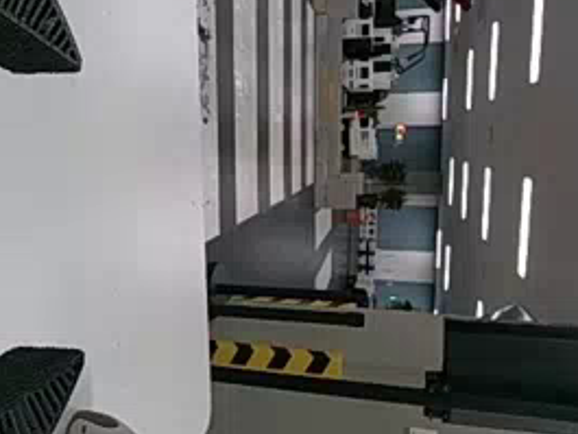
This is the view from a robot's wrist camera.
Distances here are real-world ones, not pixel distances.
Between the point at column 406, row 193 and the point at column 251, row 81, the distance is 881.8 centimeters.
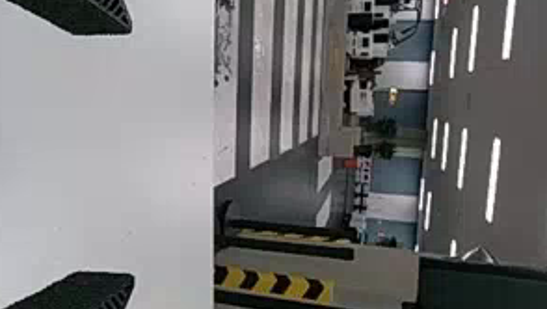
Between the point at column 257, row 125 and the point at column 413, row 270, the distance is 162.7 centimeters.
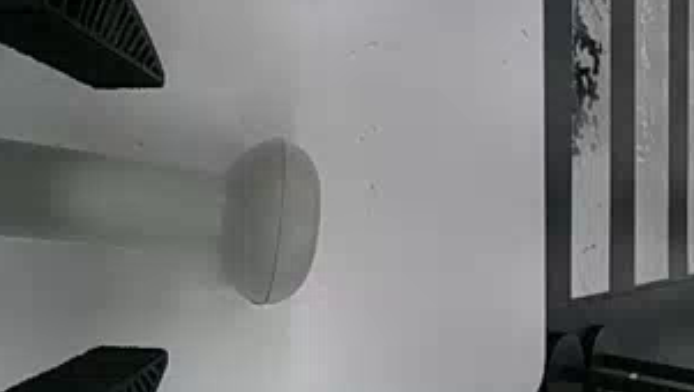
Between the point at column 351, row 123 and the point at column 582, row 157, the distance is 217.9 centimeters.
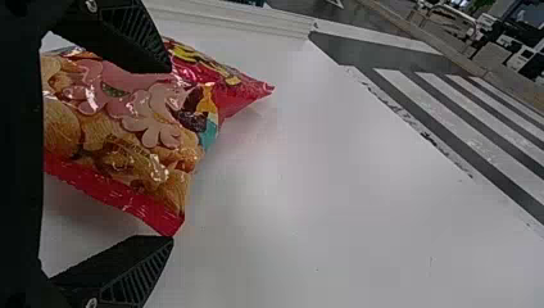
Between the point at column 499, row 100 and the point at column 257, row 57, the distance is 532.4 centimeters.
